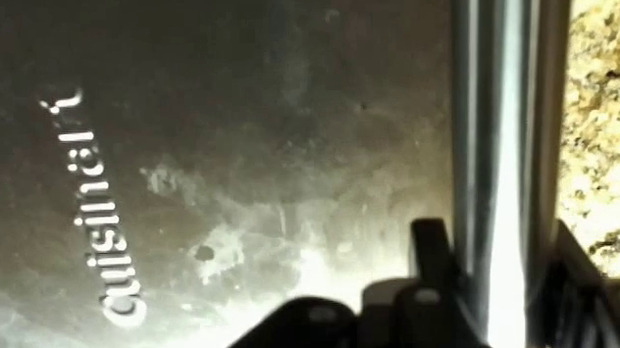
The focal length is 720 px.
[request] What's the depth to the spot at pixel (513, 271)? Round it.
[reply] About 5 in from the camera.
[request] Could you tell me how far apart the spot at pixel (318, 285) and the bar handle @ (512, 100) really are? Round it.
[reply] roughly 5 in
[request] What distance separates the spot at pixel (513, 271) from the spot at pixel (614, 117)? Round it.
[reply] Roughly 13 in in a straight line.
[request] Report the depth value at the bar handle @ (512, 100). Round it.
[reply] I'd say 5 in.
